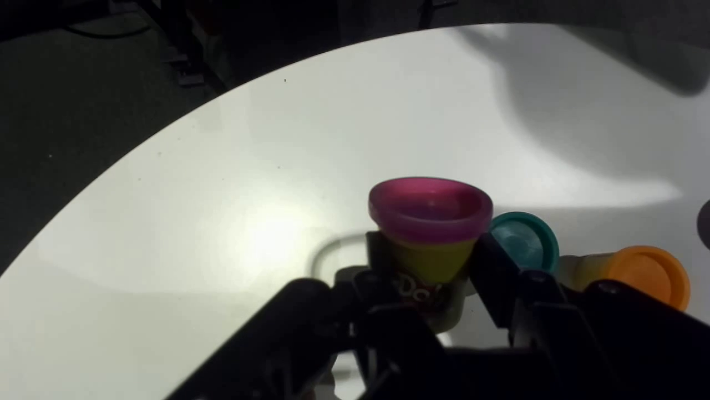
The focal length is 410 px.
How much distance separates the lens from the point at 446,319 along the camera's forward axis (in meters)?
0.16

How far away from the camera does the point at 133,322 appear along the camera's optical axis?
12.26 inches

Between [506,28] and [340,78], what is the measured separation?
134 mm

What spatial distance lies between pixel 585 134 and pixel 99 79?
122.9cm

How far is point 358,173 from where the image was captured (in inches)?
12.42

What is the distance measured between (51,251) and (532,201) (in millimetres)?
375

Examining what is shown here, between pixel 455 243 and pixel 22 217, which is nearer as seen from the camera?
pixel 455 243

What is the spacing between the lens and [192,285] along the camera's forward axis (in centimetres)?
31.2

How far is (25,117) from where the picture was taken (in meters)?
1.12

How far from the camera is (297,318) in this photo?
0.344ft

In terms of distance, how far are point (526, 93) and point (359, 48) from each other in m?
0.14

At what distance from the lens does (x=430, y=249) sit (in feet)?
0.49

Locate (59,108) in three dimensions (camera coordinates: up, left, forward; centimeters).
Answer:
(26.0, 81.4, 111.6)

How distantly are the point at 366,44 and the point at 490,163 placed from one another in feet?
0.44

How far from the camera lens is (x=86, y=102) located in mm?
1114

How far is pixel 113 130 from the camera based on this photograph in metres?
1.10

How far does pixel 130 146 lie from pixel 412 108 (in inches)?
40.17

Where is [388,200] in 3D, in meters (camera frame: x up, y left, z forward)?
(0.001, -0.014, 0.177)

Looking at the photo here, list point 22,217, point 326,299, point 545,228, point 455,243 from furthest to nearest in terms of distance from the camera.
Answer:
point 22,217 > point 545,228 > point 455,243 > point 326,299

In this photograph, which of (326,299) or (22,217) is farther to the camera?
(22,217)

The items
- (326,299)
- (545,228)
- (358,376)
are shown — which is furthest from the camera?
(358,376)

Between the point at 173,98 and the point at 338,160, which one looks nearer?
the point at 338,160

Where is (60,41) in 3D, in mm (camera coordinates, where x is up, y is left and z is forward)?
(449, 824, 1134)
